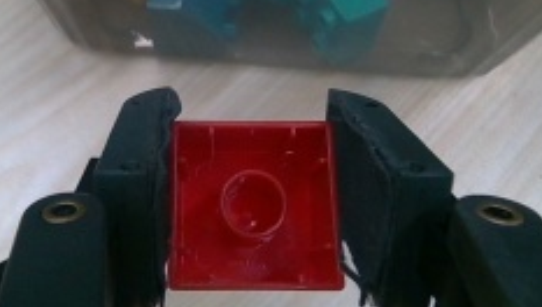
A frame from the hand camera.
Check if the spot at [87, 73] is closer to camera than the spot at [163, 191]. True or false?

false

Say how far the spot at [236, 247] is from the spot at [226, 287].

approx. 0.3 inches

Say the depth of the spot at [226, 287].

approx. 3.6 inches

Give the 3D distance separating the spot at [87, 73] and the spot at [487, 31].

approx. 6.2 inches

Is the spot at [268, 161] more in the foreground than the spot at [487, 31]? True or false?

true

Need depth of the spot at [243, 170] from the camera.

approx. 3.9 inches

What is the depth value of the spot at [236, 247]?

approx. 3.7 inches

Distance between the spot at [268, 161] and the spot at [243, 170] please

approx. 0.2 inches

